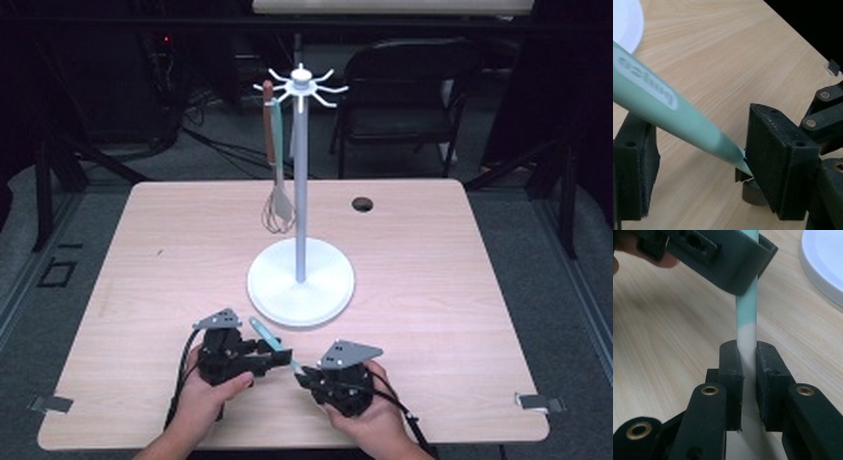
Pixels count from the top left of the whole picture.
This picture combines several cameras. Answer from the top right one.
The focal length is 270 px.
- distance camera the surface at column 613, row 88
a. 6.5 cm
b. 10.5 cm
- a.
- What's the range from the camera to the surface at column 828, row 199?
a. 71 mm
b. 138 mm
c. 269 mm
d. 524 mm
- a.
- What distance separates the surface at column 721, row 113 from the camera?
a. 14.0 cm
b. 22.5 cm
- b.
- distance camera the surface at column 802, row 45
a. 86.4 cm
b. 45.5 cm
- b.
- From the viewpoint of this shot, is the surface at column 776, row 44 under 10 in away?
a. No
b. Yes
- a.
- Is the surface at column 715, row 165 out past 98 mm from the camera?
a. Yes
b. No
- a.
